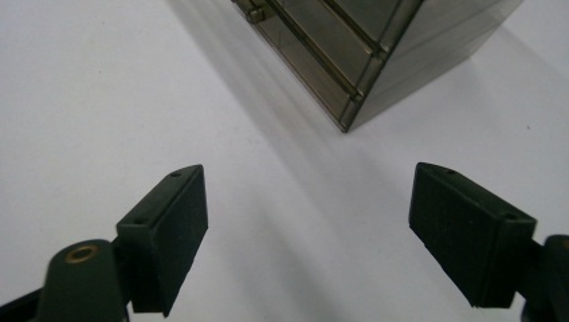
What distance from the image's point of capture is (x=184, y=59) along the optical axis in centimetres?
21.2

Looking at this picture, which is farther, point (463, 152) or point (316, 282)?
point (463, 152)

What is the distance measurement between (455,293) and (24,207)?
24.9 cm

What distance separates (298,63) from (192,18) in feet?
0.319

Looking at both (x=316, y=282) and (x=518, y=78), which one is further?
(x=518, y=78)

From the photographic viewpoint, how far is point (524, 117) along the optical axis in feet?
0.696

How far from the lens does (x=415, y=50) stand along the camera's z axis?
14.5cm

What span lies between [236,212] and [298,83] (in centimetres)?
10.2

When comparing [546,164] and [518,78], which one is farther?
[518,78]

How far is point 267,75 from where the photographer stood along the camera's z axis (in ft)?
0.694

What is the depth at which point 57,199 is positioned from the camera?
16.8cm

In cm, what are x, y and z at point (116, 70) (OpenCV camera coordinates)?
(-11.8, -6.4, 20.4)

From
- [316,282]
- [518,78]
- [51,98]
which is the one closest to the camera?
[316,282]

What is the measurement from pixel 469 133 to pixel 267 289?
17.1 centimetres

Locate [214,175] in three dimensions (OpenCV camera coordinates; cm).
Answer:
(-4.3, 0.9, 18.0)

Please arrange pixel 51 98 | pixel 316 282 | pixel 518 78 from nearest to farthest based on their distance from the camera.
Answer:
pixel 316 282 → pixel 51 98 → pixel 518 78

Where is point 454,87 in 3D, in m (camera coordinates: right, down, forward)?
(0.128, -0.055, 0.219)

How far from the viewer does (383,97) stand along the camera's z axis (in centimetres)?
17.6

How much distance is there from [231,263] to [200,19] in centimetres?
18.4

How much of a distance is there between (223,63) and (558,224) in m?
0.245

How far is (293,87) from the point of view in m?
0.209

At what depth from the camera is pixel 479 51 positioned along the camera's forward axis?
0.235 m

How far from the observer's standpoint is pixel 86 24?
0.218 meters
